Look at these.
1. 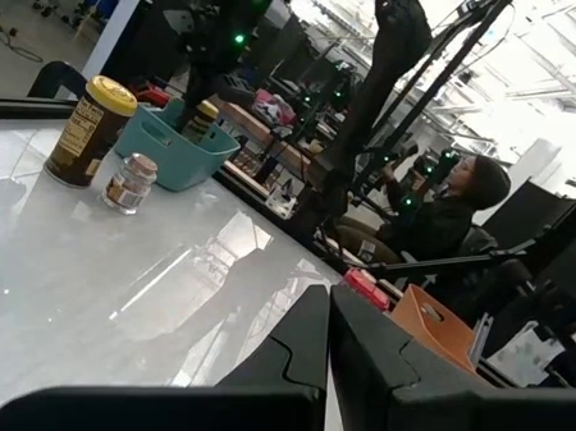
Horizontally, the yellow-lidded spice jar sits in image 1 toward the left.
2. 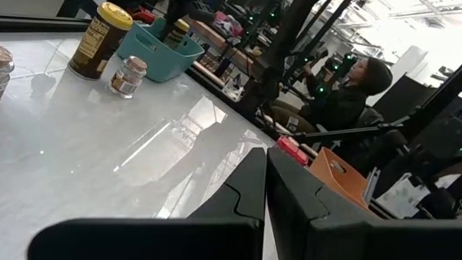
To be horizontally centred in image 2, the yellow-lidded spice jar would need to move right.
